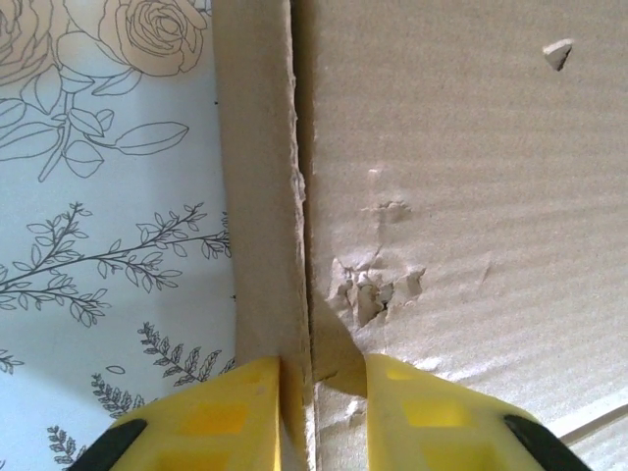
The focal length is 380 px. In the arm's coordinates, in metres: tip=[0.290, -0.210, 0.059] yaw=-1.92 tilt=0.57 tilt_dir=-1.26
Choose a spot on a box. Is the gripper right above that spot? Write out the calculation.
Box: pixel (428, 186)
Spot straight below the gripper: (317, 369)
Offset right in the picture ≈ 0.038 m
Offset up in the picture ≈ 0.046 m
Picture right, in the arm's axes = (cos(yaw), sin(yaw)) = (cos(-1.92), sin(-1.92)) = (-0.342, -0.940)
Picture up, in the arm's axes = (-sin(yaw), cos(yaw)) = (0.940, -0.342)
Move = offset right × picture right + offset up × picture up = 0.038 × (-0.342, -0.940) + 0.046 × (0.940, -0.342) = (0.030, -0.051) m
Target = tip + move = (0.290, -0.210) + (0.030, -0.051) = (0.320, -0.261) m
Distance to move = √(0.030² + (-0.051)²) = 0.059 m
Lined up (within 0.02 m)? 0.059 ≥ 0.02, so no
